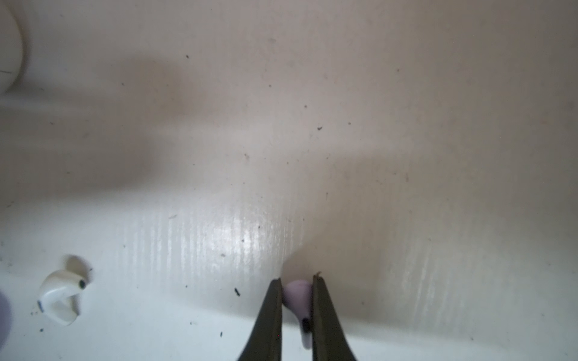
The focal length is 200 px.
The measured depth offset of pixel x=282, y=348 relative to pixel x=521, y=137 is 0.025m.
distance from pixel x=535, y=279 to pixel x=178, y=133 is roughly 0.170m
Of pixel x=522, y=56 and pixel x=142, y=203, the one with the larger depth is pixel x=142, y=203.
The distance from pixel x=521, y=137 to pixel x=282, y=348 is 0.142m.
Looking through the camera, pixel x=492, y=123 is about 0.082m away.
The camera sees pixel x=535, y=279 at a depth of 0.088m.
